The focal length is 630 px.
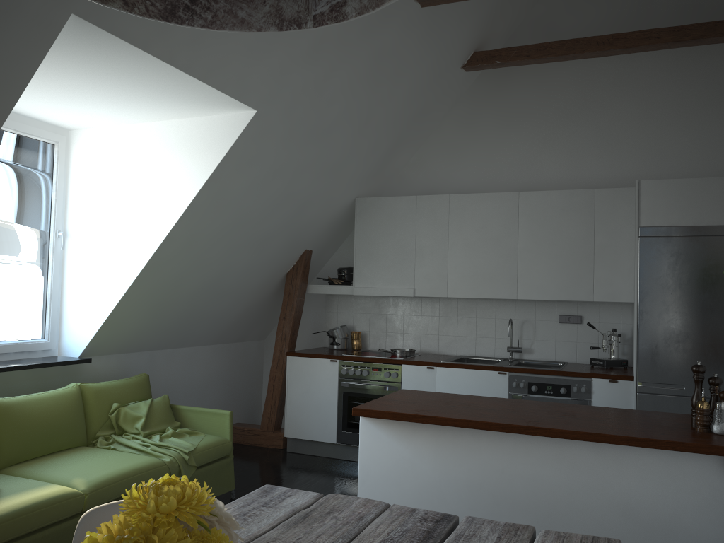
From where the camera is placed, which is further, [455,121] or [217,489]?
[455,121]

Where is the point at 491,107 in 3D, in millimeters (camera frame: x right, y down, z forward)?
(1214, -1532, 5867)

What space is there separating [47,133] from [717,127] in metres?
5.18

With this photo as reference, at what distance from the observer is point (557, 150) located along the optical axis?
18.4ft

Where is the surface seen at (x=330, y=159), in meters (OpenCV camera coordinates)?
(-0.25, -0.90, 5.03)

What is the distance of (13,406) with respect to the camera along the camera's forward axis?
11.7 ft

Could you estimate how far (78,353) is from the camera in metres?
4.42

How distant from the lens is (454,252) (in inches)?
215

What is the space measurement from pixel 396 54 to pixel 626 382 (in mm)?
2957

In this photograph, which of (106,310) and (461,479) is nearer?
(461,479)

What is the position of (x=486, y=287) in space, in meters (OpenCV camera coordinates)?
(1.06, 0.14, 5.34)

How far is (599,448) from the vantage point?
2557 mm

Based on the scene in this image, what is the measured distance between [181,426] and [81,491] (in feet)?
4.52

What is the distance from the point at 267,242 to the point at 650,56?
11.9ft

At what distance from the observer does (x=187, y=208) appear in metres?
4.13

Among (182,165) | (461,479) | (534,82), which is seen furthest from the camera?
(534,82)

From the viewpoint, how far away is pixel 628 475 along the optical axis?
251cm

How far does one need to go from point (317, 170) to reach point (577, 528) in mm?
3302

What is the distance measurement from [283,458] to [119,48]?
147 inches

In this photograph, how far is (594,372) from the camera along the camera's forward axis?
15.5ft

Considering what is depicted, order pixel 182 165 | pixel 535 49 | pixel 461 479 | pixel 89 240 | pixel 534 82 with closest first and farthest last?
pixel 461 479
pixel 182 165
pixel 89 240
pixel 535 49
pixel 534 82

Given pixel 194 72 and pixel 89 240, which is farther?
pixel 89 240

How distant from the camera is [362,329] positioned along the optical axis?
6259 mm
